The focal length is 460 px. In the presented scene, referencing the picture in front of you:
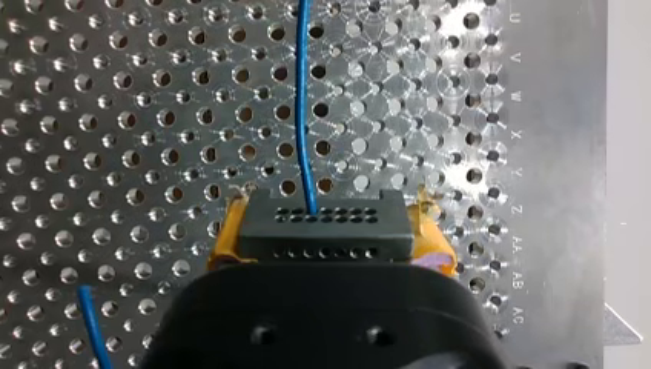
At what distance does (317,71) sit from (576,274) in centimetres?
18.0

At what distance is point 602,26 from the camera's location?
0.792 ft

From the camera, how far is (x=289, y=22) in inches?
9.28

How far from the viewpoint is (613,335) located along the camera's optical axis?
276mm

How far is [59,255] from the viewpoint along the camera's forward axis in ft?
0.809

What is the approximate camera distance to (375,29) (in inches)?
9.37

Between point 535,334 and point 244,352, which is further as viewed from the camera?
point 535,334

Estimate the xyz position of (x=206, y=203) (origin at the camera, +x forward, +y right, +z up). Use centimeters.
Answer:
(24.6, -6.3, -0.7)

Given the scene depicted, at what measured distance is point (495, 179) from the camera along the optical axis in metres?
0.249

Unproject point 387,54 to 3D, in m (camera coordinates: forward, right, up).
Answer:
(0.240, 0.033, 0.070)

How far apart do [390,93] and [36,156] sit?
18.8cm

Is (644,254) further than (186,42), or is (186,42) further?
(644,254)

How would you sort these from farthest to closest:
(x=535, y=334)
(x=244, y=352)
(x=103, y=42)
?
(x=535, y=334), (x=103, y=42), (x=244, y=352)

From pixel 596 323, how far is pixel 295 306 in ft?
0.811

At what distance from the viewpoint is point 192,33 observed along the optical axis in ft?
0.776

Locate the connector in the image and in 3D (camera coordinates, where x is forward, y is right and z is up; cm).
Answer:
[307, 239], at (10.8, -0.4, -1.2)

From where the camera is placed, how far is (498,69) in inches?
9.53

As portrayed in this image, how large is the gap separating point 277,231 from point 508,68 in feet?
0.609
